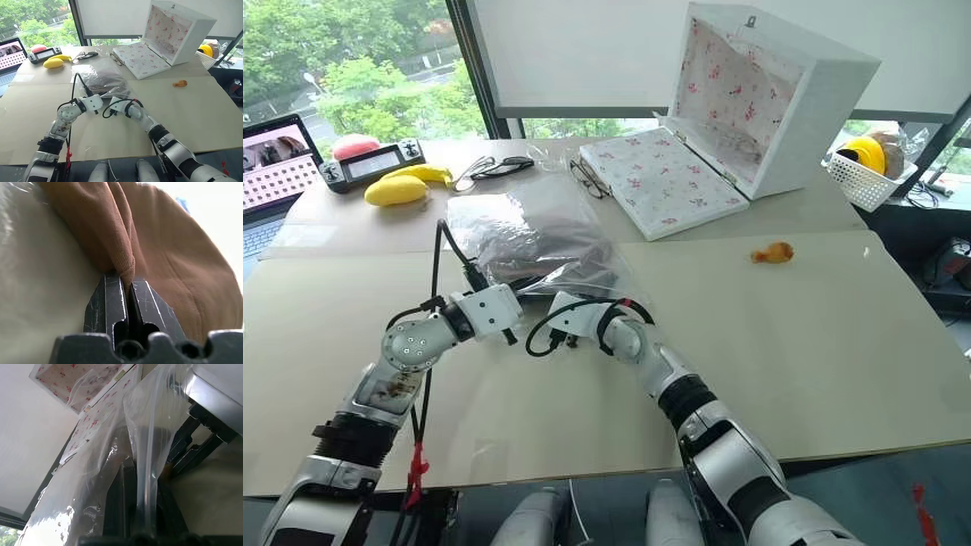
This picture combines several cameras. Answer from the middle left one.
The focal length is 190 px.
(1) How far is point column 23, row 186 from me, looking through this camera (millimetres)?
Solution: I'd say 115 millimetres.
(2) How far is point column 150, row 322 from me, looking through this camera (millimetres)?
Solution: I'd say 65 millimetres.
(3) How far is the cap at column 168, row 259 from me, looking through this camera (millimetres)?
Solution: I'd say 152 millimetres.
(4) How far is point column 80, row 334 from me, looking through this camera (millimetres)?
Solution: I'd say 58 millimetres.
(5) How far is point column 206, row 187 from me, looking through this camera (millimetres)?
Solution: I'd say 562 millimetres.
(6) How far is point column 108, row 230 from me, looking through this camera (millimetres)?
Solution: I'd say 93 millimetres.
